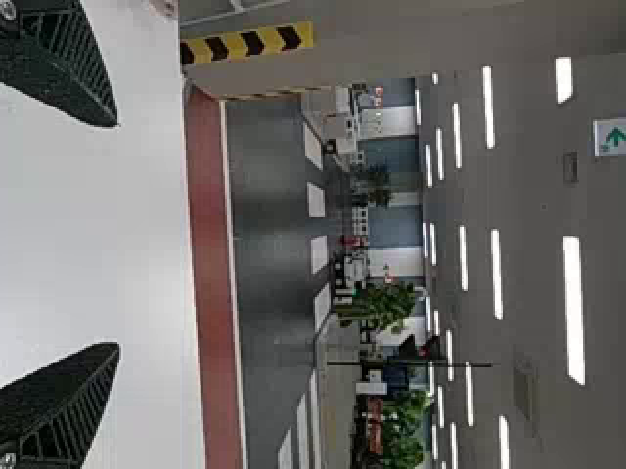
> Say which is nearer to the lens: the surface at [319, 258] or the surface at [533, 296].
the surface at [533, 296]
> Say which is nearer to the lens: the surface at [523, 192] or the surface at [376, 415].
the surface at [523, 192]
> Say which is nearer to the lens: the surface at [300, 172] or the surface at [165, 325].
the surface at [165, 325]
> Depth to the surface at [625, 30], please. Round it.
~226 cm
